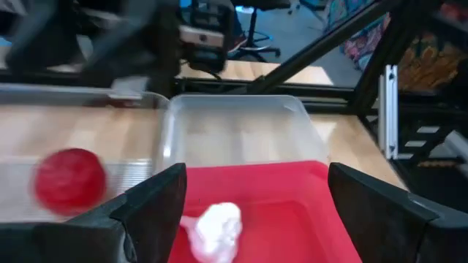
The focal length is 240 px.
- Relative to the gripper, is the white garlic bulb at (216, 228) on the left? (yes/no)
- Yes.
- Would the gripper still be short of the white garlic bulb at (216, 228) after advancing 0.16 m in the direction it points? (yes/no)
- No.
